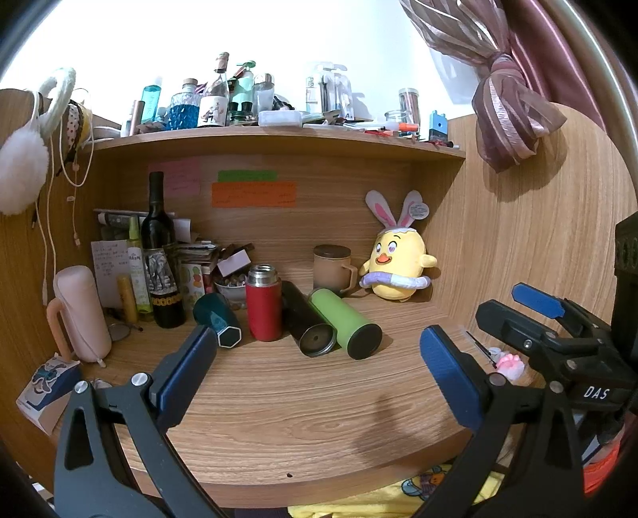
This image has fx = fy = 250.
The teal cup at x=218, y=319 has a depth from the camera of 36.8 centimetres.
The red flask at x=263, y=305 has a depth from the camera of 38.6 centimetres.
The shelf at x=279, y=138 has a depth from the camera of 36.7 centimetres.
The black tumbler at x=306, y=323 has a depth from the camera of 37.2 centimetres.
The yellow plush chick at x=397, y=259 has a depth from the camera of 53.9 centimetres.
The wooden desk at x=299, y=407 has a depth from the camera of 27.0 centimetres.
